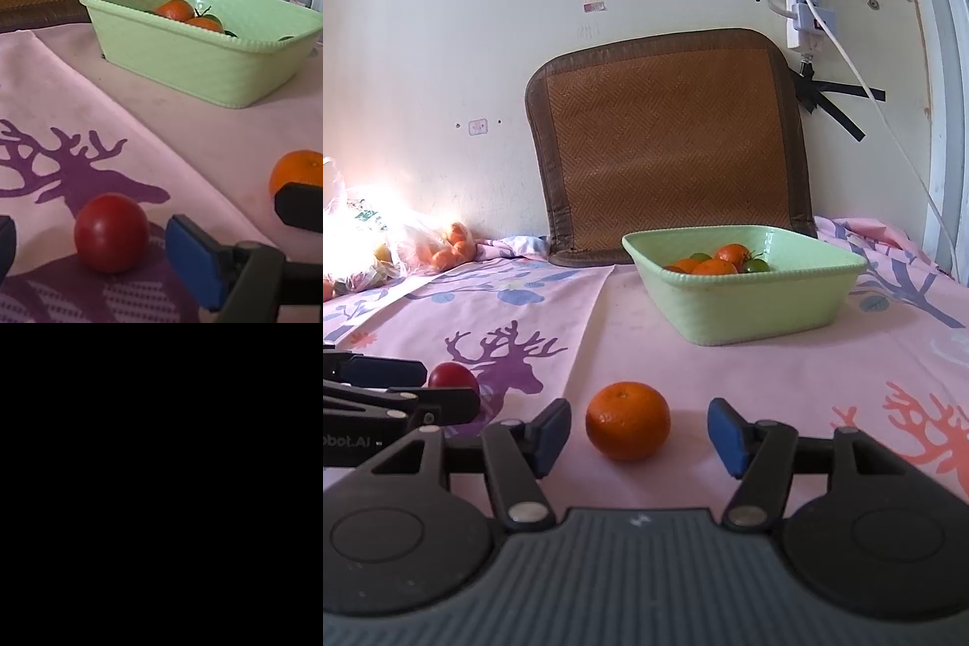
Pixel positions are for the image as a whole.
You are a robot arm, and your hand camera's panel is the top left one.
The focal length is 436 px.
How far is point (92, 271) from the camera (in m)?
0.16
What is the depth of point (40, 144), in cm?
23.4
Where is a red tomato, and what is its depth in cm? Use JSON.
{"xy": [111, 233], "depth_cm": 14.6}
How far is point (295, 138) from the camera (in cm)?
25.6
